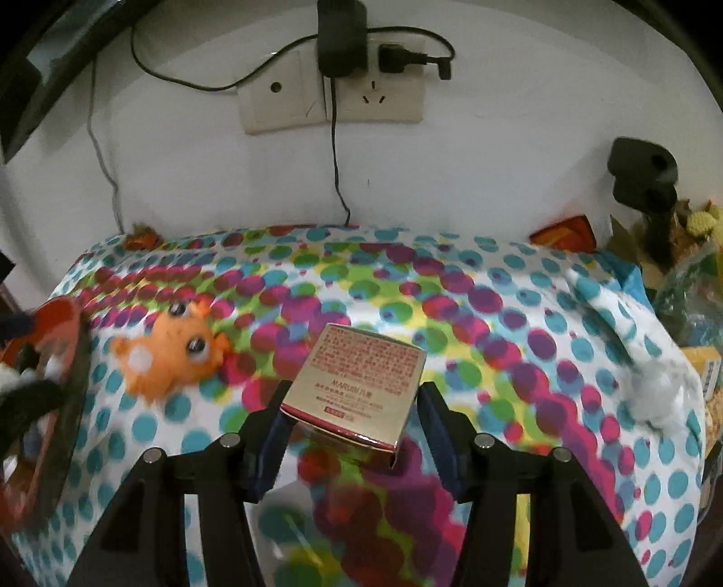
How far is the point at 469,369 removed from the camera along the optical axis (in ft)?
0.541

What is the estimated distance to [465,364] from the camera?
0.168 metres

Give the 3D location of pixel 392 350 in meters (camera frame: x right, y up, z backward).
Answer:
(0.014, -0.014, -0.104)

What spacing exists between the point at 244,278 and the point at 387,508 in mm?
219

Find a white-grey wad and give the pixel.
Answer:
(655, 389)

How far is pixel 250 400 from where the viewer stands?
0.160 metres

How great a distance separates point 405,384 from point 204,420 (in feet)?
0.442

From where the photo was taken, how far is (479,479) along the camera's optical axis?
0.203 feet

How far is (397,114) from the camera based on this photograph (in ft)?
0.630

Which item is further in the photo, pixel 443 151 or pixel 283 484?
pixel 443 151

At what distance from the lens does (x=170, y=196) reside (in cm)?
27.8

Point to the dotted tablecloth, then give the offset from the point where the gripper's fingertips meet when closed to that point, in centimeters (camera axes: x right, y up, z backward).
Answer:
[520, 352], offset (11.3, 0.8, -3.9)

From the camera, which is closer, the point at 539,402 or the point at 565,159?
the point at 539,402

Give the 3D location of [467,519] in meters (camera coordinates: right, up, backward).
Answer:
(0.056, -0.105, -0.103)

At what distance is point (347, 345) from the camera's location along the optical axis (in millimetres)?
107

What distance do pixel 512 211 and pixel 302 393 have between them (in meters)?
0.269

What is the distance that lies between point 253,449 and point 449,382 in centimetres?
12.5

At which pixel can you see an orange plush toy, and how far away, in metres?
(167,357), 0.145 metres

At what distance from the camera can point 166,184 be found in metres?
0.265

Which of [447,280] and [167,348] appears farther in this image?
[447,280]
